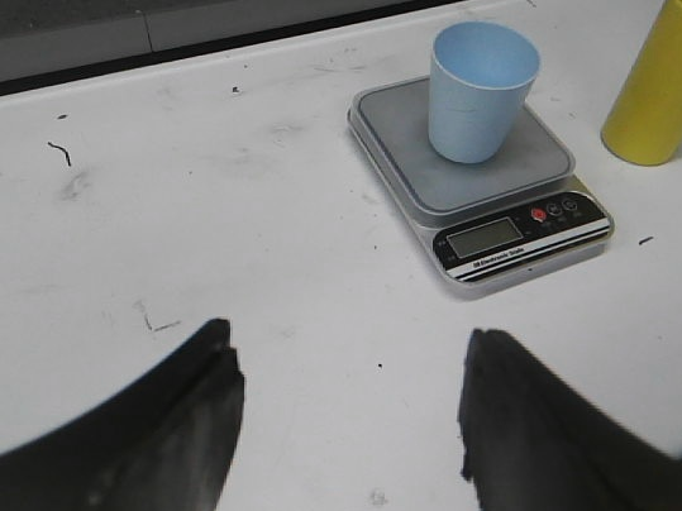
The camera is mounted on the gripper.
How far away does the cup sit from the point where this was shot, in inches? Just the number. 18
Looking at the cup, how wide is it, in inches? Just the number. 3
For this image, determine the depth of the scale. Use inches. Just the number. 18
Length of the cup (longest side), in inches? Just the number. 4
